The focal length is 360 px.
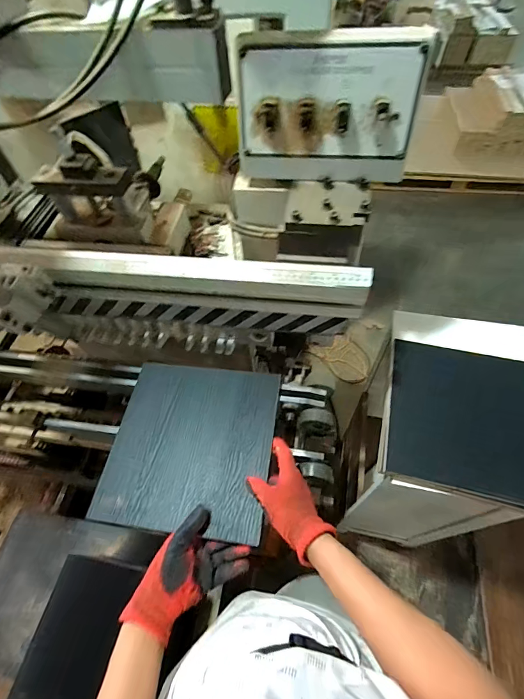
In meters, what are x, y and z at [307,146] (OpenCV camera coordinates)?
(0.062, -0.276, 0.484)

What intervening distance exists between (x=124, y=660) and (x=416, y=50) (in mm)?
785

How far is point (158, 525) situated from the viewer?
0.54 meters

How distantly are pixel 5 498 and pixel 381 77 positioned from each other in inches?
65.77

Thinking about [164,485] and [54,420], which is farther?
[54,420]

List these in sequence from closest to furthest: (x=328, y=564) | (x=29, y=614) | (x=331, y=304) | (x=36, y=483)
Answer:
(x=328, y=564) → (x=331, y=304) → (x=29, y=614) → (x=36, y=483)

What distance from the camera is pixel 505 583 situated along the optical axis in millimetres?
1163

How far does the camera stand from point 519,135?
7.144ft

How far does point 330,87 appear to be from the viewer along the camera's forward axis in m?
0.44

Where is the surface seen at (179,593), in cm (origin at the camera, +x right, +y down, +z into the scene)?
(-11.1, 32.8, 47.9)

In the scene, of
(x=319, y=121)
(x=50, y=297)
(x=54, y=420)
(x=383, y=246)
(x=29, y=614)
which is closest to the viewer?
(x=319, y=121)

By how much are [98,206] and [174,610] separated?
80.2cm

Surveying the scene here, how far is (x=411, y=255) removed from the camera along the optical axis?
2.06 meters

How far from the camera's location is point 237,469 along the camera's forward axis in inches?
22.51

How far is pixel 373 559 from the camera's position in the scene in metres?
1.27

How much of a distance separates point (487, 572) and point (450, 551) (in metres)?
0.12

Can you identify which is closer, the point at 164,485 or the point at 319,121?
the point at 319,121

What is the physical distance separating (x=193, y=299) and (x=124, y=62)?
1.071 feet

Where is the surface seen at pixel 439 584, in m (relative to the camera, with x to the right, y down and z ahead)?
(0.626, 0.827, 1.254)

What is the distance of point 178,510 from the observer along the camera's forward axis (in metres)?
0.54

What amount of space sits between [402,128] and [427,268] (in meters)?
1.83

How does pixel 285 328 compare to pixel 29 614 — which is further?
pixel 29 614

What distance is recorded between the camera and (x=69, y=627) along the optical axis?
0.81m
